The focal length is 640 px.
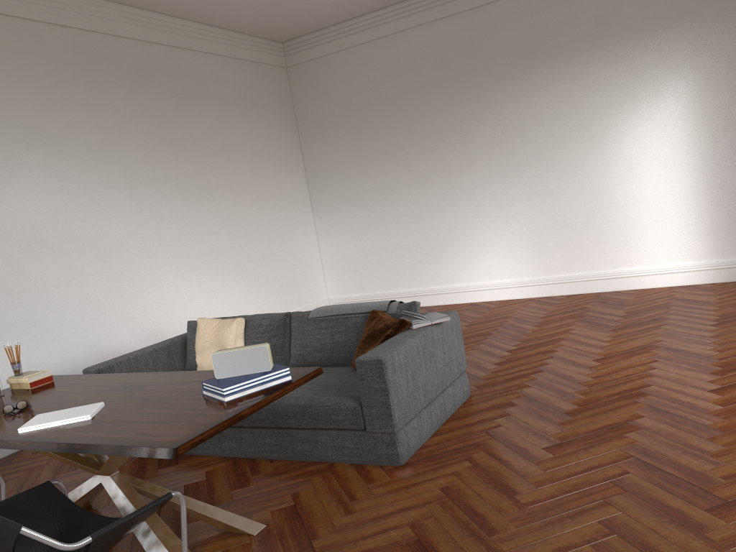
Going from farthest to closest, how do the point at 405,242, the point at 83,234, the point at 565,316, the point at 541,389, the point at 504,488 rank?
the point at 405,242 > the point at 565,316 > the point at 83,234 > the point at 541,389 > the point at 504,488

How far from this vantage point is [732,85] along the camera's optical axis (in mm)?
6722

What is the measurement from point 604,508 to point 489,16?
6.54 metres

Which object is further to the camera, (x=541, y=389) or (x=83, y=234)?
(x=83, y=234)

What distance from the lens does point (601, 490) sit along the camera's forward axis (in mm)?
2997

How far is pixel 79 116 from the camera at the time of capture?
6110 millimetres

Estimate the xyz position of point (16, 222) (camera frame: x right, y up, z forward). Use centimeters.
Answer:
(-302, 58, 547)

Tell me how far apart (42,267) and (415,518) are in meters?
4.26

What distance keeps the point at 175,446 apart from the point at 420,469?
1653 millimetres

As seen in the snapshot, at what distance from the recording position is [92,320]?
6.04 metres

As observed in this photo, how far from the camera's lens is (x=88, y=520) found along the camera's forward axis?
258 centimetres

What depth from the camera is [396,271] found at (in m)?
9.01

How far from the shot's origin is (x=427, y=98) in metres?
8.31

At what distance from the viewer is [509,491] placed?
3140 mm

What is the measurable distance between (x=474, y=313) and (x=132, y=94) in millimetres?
4574

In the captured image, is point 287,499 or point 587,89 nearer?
point 287,499

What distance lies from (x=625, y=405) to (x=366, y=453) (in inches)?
65.1

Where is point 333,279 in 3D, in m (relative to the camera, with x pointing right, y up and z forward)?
(-0.52, 0.16, 9.53)

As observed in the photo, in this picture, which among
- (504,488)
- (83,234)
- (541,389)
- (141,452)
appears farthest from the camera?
(83,234)

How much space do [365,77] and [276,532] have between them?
6.88 metres

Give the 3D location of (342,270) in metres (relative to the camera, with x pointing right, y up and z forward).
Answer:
(-0.38, 0.29, 9.43)

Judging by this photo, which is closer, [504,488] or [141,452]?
[141,452]

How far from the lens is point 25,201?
5.56 metres
